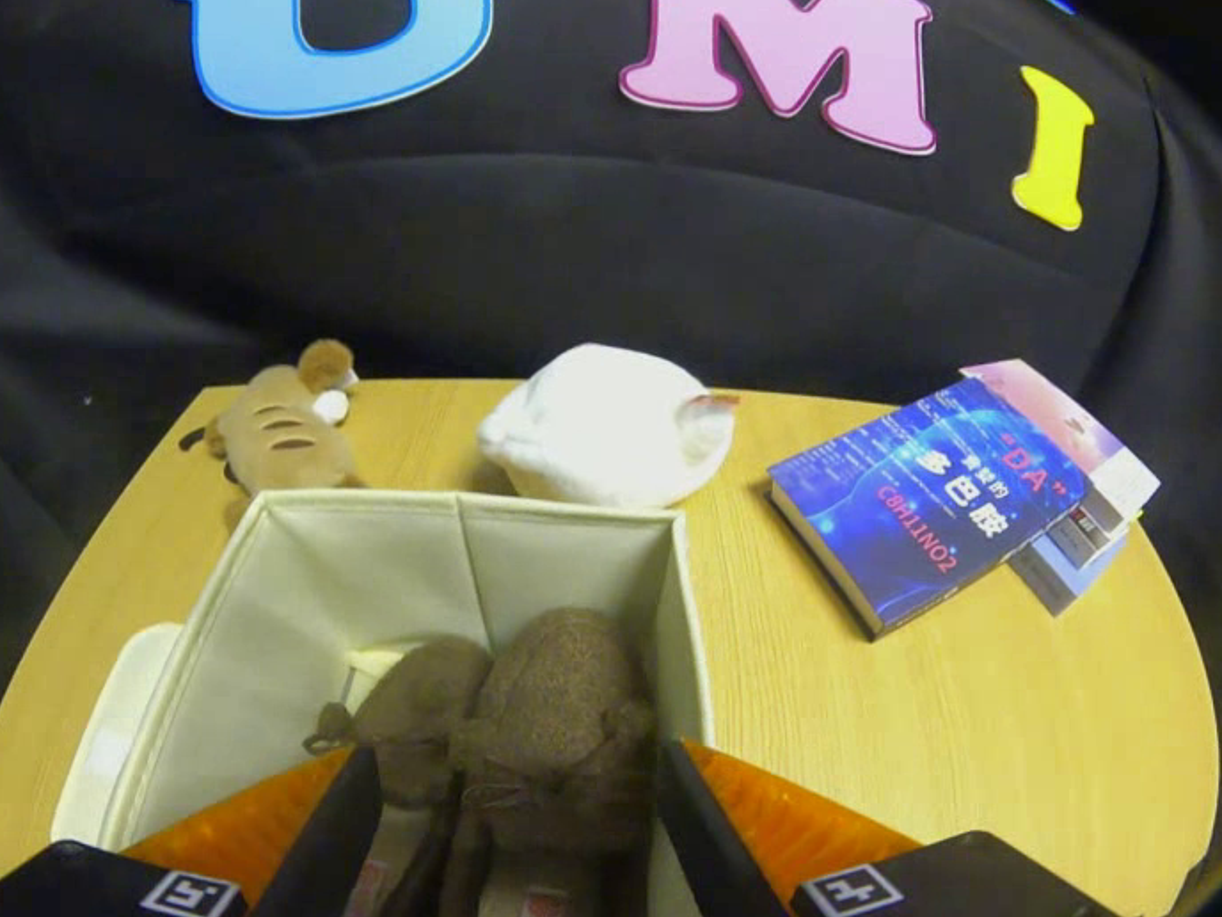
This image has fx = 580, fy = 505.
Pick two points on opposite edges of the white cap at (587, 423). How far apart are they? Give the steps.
True span ≈ 16.9 cm
Edge pixels: (492, 410), (731, 445)
Apparent span = √((731 − 492)² + (445 − 410)²) = 242 px
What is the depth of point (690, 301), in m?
0.56
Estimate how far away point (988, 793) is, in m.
0.27
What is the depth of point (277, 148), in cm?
40.6
